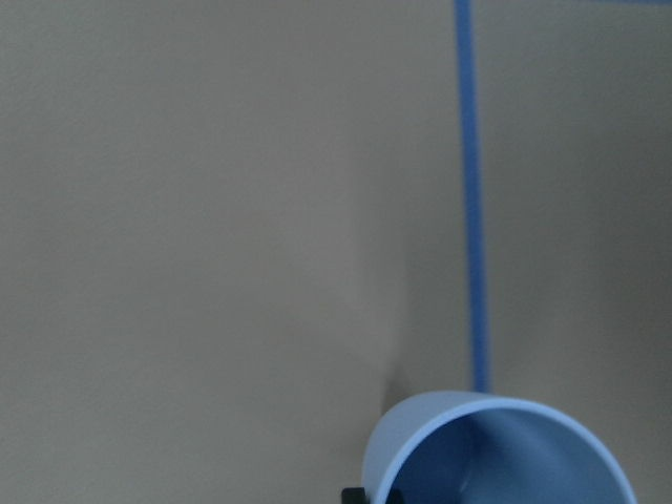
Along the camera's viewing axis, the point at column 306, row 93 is 27 centimeters out.
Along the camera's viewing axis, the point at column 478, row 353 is 29 centimeters out.
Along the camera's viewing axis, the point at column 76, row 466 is 24 centimeters out.
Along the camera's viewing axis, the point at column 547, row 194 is 30 centimeters out.
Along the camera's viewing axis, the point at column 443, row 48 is 29 centimeters out.
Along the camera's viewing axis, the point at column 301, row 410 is 27 centimeters out.
